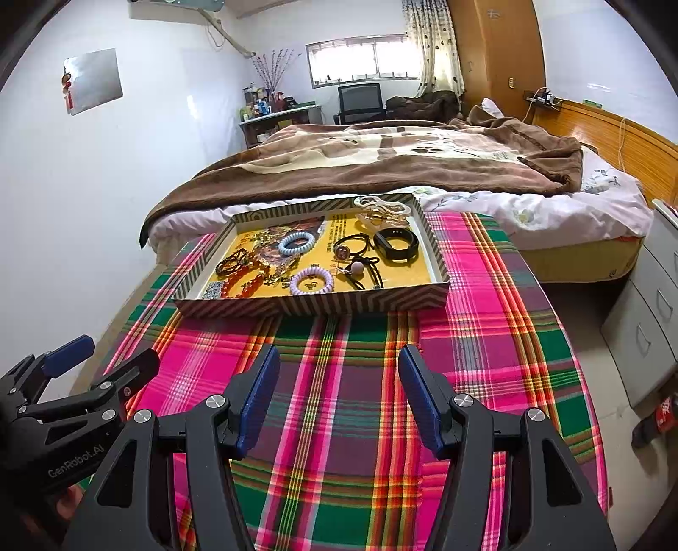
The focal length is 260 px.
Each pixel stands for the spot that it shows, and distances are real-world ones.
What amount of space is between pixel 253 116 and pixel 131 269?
1.92 m

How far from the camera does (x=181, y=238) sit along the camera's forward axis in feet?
2.31

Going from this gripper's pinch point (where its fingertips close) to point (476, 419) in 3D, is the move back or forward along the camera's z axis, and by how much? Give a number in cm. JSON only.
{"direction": "back", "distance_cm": 6.5}

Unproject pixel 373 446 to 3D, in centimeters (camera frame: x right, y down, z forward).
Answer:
(2.7, 12.0, 16.5)

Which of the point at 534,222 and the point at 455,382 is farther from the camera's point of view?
the point at 534,222

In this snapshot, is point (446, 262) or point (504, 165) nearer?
point (446, 262)

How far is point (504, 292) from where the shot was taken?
0.26m

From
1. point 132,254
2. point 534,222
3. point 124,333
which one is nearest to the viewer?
point 124,333

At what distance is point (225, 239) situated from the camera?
420 millimetres

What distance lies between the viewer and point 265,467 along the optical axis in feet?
0.52

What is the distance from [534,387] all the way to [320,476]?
0.19 m

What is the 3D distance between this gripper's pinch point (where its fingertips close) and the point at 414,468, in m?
0.11

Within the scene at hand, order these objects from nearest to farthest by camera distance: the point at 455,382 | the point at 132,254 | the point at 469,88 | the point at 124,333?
the point at 455,382, the point at 124,333, the point at 132,254, the point at 469,88

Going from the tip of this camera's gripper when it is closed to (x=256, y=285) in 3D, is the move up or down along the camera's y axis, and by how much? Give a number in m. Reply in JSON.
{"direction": "up", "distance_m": 0.035}

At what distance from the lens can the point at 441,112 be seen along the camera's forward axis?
72.68 inches

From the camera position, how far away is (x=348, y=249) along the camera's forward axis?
328mm

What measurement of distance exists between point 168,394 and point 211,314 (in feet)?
0.37

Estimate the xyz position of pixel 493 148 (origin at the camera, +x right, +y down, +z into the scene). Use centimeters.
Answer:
(78.2, -68.1, 100.5)

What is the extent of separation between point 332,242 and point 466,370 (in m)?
0.25

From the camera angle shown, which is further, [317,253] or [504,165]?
[504,165]

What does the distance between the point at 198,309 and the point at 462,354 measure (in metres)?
0.29

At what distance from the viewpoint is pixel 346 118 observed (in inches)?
88.70

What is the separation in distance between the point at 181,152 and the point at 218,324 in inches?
71.67

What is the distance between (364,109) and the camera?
217.4 cm

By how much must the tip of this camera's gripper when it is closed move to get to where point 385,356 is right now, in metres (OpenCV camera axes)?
(0.042, 0.028, 0.097)

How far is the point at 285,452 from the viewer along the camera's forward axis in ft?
0.55

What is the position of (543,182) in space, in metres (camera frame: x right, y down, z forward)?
(0.691, -0.342, 0.618)
